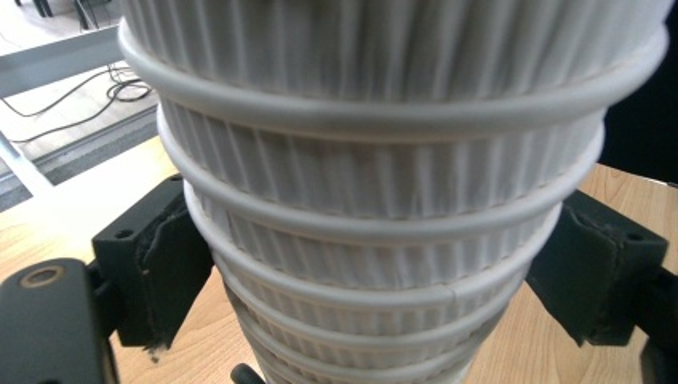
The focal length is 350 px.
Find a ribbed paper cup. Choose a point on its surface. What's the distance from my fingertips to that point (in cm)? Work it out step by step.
Where the fingertips would meet: pixel (369, 198), depth ≈ 11.2 cm
Ribbed paper cup: pixel (347, 50), depth ≈ 3.1 cm
Ahead = object depth - fingertip depth = 3.1 - 11.2 = -8.1 cm
Right of the fingertips ≈ -0.9 cm
Down from the fingertips ≈ -1.5 cm
Straight-line distance = √(ahead² + right² + down²) = √((-8.1)² + (-0.9)² + (-1.5)²) = 8.3 cm
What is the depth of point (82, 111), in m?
1.68
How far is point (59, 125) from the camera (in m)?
1.58
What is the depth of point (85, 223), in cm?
34.0
